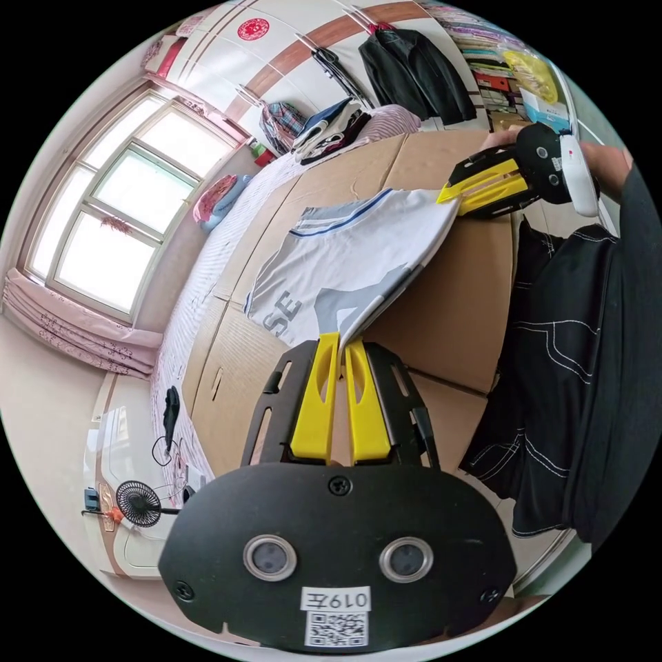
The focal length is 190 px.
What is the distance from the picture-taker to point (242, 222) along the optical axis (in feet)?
4.05

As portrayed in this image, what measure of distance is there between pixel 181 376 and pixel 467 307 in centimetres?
154.1

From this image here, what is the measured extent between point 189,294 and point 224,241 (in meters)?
0.77

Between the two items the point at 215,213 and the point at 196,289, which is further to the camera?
the point at 215,213

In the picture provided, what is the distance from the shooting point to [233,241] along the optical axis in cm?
119.4

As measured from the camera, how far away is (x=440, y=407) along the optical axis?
0.23 metres

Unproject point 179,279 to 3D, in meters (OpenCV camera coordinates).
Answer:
(-2.309, -0.861, 2.279)

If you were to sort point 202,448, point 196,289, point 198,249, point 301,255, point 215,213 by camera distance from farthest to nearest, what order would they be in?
point 198,249, point 215,213, point 196,289, point 202,448, point 301,255

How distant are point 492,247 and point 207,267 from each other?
198.4 centimetres

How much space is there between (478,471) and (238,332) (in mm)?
721

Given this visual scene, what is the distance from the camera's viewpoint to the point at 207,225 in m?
2.04

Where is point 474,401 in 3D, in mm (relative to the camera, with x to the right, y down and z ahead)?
(185, 84, 208)

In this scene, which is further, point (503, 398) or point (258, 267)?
point (258, 267)

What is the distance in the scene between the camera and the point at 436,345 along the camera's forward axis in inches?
10.19

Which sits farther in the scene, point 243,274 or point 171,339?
point 171,339

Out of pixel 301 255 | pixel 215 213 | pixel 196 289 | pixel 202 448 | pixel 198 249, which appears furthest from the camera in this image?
pixel 198 249

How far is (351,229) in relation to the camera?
1.277 feet

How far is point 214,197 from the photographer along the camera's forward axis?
177.5cm

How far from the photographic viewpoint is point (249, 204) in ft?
4.43

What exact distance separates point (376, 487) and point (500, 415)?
26.5 cm

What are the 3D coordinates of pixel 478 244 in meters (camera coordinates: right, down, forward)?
(0.240, -0.154, 0.248)

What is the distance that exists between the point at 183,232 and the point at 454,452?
137.02 inches

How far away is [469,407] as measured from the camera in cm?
21.0
